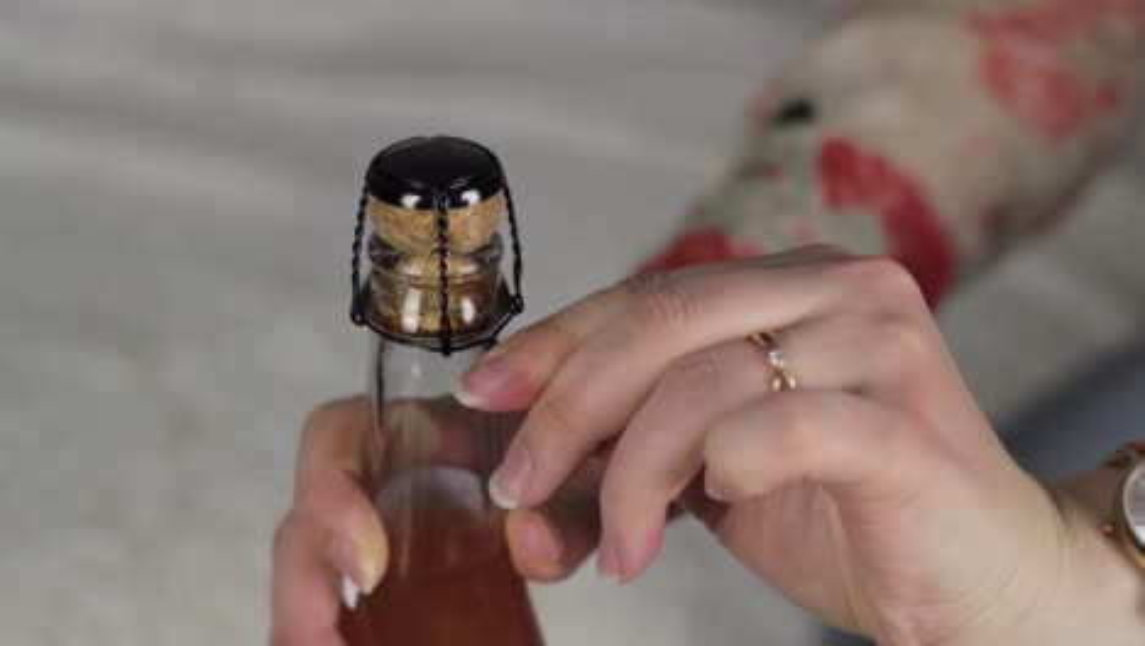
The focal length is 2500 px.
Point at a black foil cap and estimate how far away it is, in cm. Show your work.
Pixel: (434, 172)
Opposite edges: (368, 174), (502, 172)
Span in pixels = sqrt((502 - 368)^2 + (174 - 172)^2) = 134 px
Real span ≈ 3.0 cm
Depth = focal length * real span / span in pixels = 2500 * 3.0 / 134 = 56.0 cm
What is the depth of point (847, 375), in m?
0.609
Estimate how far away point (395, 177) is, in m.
0.555
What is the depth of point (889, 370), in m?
0.610
